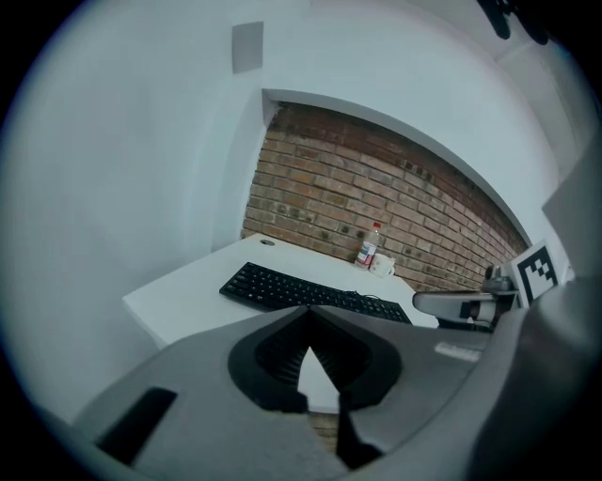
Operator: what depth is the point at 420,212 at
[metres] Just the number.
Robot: 0.599
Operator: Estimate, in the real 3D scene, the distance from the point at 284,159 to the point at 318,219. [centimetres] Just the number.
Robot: 32.9
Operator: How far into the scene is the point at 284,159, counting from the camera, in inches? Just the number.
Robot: 24.2
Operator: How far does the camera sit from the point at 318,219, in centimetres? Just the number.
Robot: 65.7
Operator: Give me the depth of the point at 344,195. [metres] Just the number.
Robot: 0.624
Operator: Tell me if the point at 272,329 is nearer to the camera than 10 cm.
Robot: Yes.
